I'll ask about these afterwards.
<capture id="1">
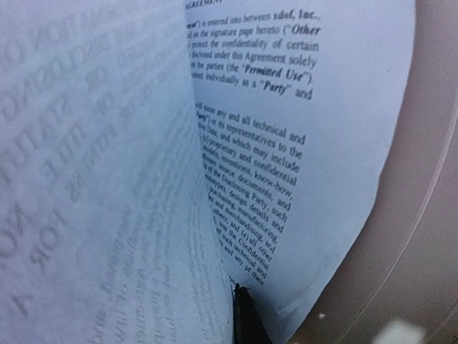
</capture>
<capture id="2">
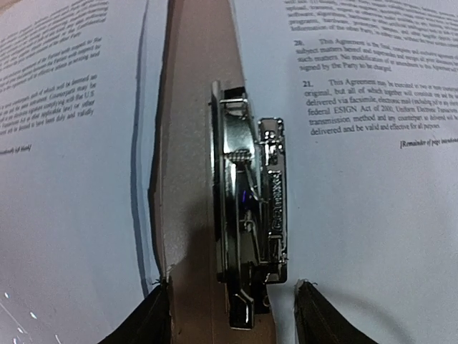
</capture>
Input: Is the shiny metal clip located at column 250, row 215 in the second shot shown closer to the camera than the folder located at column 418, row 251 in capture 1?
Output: No
